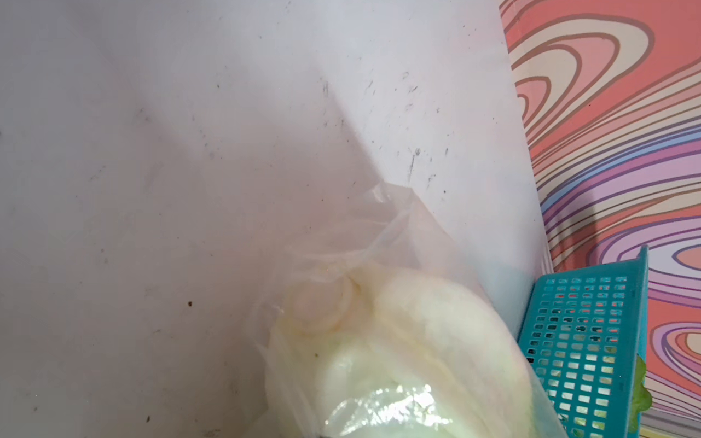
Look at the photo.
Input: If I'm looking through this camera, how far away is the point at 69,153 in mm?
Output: Approx. 98 mm
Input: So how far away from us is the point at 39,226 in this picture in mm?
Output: Approx. 91 mm
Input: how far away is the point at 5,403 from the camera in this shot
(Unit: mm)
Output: Approx. 84 mm
